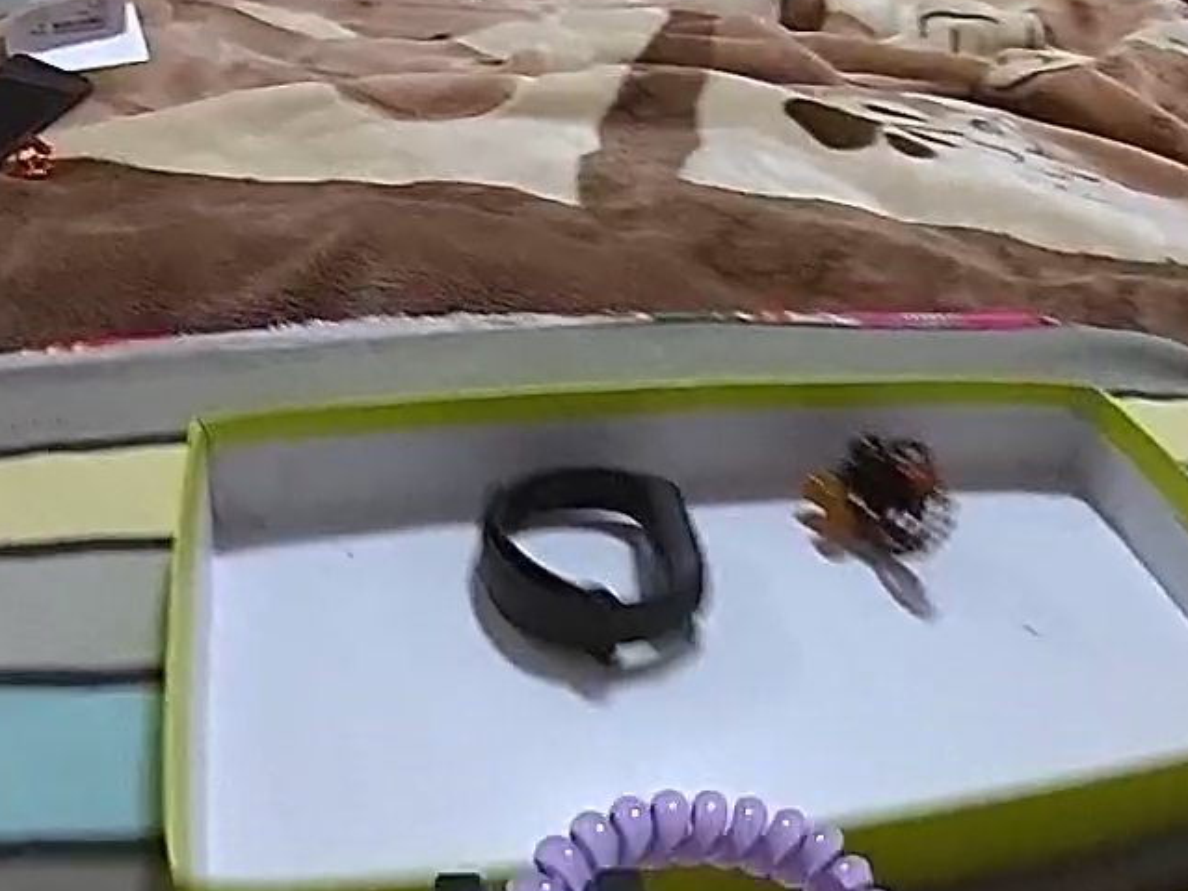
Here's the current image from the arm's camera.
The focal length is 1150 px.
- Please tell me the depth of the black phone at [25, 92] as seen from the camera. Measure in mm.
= 747
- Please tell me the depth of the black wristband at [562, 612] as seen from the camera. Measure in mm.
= 266
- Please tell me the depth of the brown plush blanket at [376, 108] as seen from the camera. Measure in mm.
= 774
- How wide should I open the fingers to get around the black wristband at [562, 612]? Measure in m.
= 0.053
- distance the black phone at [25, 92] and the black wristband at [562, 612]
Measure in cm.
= 73.5
